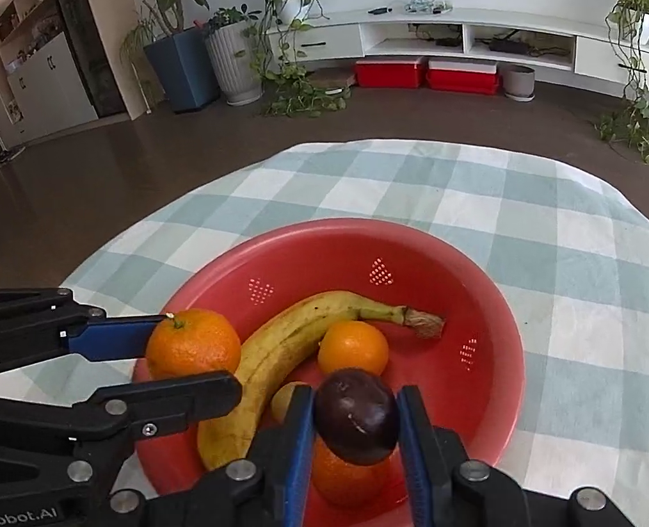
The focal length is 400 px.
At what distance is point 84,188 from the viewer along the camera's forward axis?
6.387 ft

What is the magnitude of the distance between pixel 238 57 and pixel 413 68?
0.952m

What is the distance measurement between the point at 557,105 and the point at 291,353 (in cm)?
191.6

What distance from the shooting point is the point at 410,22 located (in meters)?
1.507

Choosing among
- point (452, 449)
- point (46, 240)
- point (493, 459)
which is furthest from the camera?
point (46, 240)

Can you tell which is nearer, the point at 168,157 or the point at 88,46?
the point at 168,157

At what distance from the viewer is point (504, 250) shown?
0.280 m

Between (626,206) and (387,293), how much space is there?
0.893 feet

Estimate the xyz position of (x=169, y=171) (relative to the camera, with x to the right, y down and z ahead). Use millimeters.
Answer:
(-741, -448, 1745)

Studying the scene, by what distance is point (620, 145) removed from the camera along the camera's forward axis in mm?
1229

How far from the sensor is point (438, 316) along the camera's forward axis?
0.691ft

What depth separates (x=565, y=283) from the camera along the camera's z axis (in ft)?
0.800

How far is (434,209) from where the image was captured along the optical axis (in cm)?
33.2

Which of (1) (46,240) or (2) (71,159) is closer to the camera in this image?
(1) (46,240)

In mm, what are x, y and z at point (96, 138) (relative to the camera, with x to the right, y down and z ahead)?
(-1824, -1026, 2652)

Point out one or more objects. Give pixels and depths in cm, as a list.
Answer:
- green-and-white checked cloth (610, 334): 20.5 cm
- red bowl (482, 315): 17.9 cm
- banana (290, 334): 22.5 cm
- dark plum (358, 417): 10.3 cm

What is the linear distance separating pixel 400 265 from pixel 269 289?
86mm

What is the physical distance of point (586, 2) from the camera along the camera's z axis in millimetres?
1254
